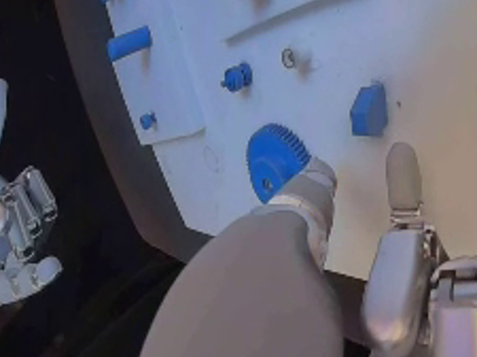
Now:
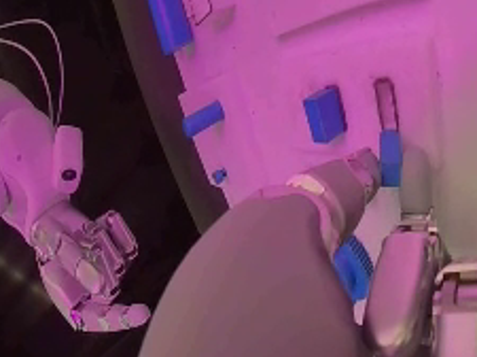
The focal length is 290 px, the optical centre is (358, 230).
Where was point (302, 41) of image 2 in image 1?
out of view
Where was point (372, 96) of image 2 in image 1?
out of view
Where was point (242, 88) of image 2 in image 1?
[171, 3]
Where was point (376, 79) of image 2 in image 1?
out of view
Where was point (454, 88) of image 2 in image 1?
out of view
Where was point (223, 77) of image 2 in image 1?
out of view
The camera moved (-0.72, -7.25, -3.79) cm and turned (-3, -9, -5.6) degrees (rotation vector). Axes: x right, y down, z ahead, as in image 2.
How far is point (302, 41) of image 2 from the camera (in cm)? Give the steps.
Match in image 1: out of view, so can't triangulate
Depth by eye: about 16.5 cm
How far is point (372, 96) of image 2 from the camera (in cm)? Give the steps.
Match in image 1: out of view, so can't triangulate
Depth by eye: about 15.0 cm
